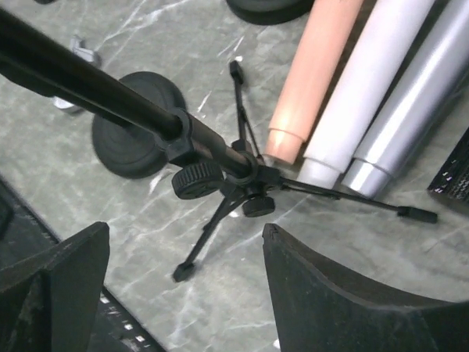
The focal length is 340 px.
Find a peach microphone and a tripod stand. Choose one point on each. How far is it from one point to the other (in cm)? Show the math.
Peach microphone: at (333, 16), depth ≈ 24.9 cm
Tripod stand: at (248, 195), depth ≈ 22.3 cm
Difference in the image plane ≈ 14.8 cm
Depth difference = 24.9 − 22.3 = 2.6 cm
Distance = √(difference in the image plane² + depth difference²) = √(14.8² + 2.6²) = 15.0 cm
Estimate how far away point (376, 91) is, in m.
0.230
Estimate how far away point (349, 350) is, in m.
0.064
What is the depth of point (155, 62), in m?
0.355
